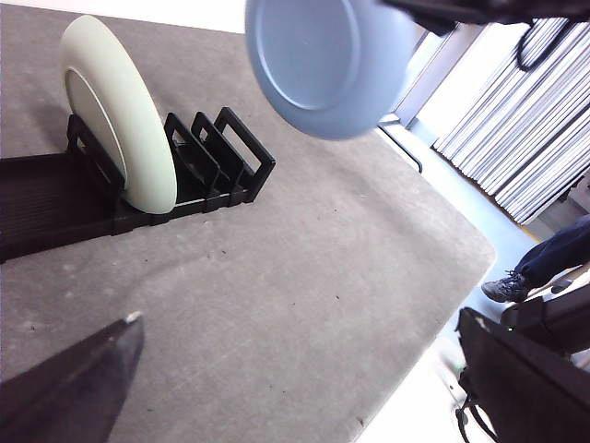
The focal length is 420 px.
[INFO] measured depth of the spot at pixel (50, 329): 362 millimetres.
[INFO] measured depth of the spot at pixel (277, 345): 464 millimetres.
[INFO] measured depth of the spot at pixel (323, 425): 425 millimetres.
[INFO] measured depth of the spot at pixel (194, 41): 886 millimetres.
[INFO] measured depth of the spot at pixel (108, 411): 104 millimetres.
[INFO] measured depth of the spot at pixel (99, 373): 99 millimetres.
